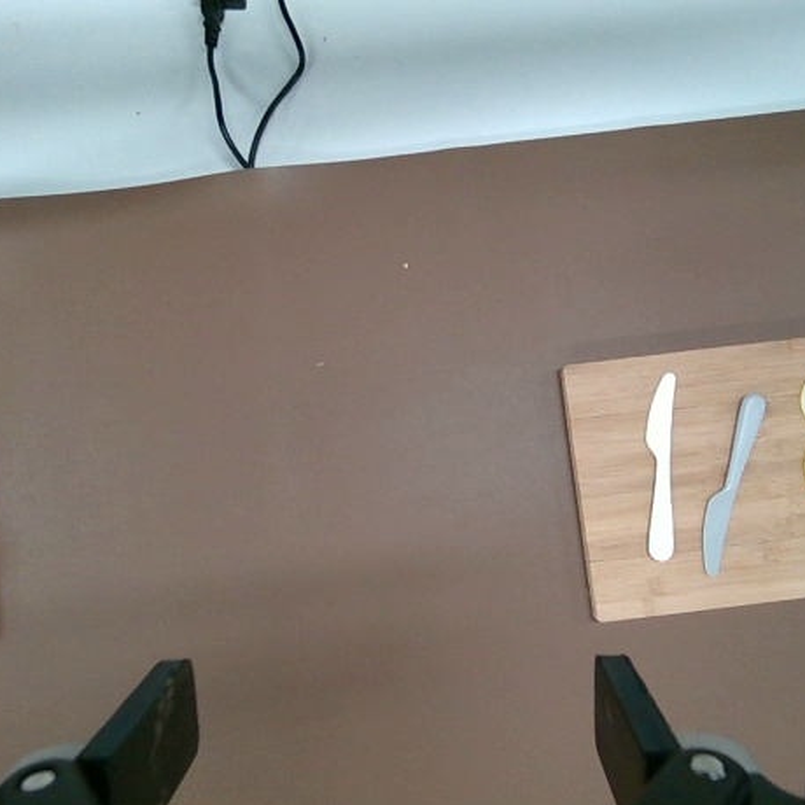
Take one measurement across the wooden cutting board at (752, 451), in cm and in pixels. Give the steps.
Physical size: about 23.7 cm
Edge pixels: (740, 345), (770, 600)
Size in pixels = sqrt((770 - 740)^2 + (600 - 345)^2) = 257 px
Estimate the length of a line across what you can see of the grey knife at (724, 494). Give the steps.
Physical size: about 16.8 cm
Edge pixels: (704, 568), (754, 393)
Size in pixels = sqrt((754 - 704)^2 + (568 - 393)^2) = 182 px
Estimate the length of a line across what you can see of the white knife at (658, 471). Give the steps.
Physical size: about 16.6 cm
Edge pixels: (658, 560), (660, 380)
Size in pixels = sqrt((660 - 658)^2 + (560 - 380)^2) = 180 px
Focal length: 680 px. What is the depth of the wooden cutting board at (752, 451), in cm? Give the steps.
Distance = focal length * physical size / size in pixels = 680 * 23.7 / 257 = 62.7 cm
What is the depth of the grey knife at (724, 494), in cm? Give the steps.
Distance = focal length * physical size / size in pixels = 680 * 16.8 / 182 = 62.8 cm
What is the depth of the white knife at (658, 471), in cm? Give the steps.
Distance = focal length * physical size / size in pixels = 680 * 16.6 / 180 = 62.7 cm
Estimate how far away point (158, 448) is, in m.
0.65
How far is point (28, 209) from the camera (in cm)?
67.2
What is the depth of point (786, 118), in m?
0.68
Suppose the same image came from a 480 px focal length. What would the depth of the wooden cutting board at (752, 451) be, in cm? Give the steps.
Distance = focal length * physical size / size in pixels = 480 * 23.7 / 257 = 44.3 cm
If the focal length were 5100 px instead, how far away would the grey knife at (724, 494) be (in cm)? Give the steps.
Distance = focal length * physical size / size in pixels = 5100 * 16.8 / 182 = 470.8 cm
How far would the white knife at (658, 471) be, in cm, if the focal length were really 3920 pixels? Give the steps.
Distance = focal length * physical size / size in pixels = 3920 * 16.6 / 180 = 361.5 cm
